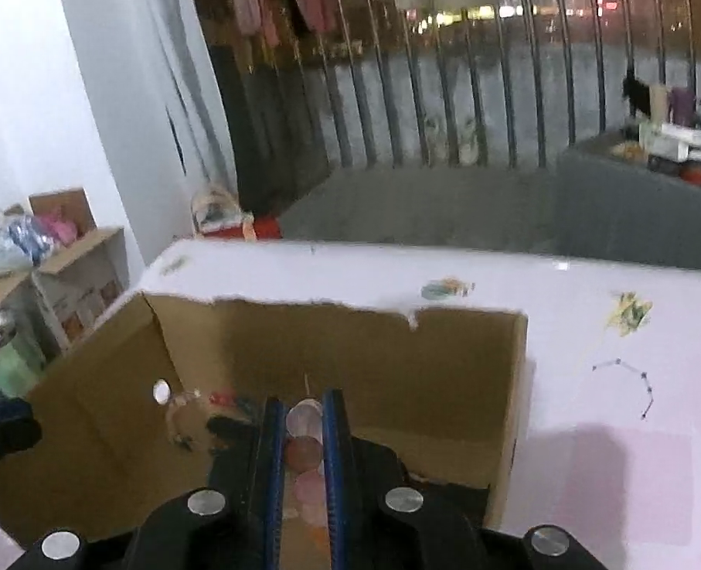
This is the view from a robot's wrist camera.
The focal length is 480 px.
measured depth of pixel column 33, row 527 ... 260 mm
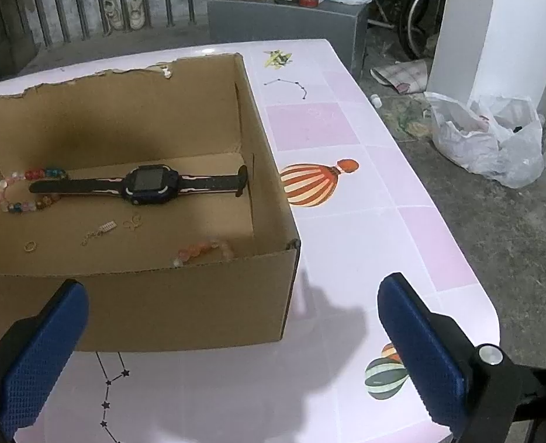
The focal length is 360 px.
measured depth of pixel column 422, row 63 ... 1447 mm
